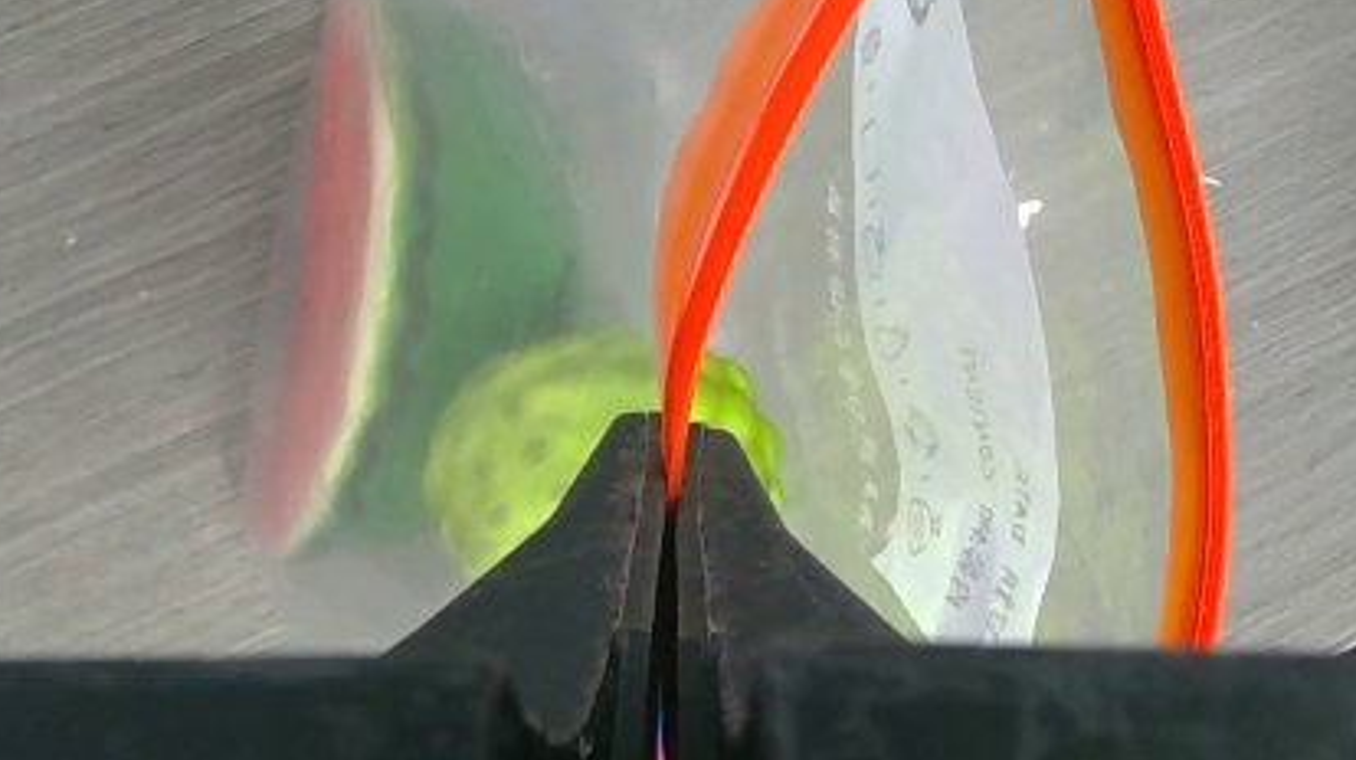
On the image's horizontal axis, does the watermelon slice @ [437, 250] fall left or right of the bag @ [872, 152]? left
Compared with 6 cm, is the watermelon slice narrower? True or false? false
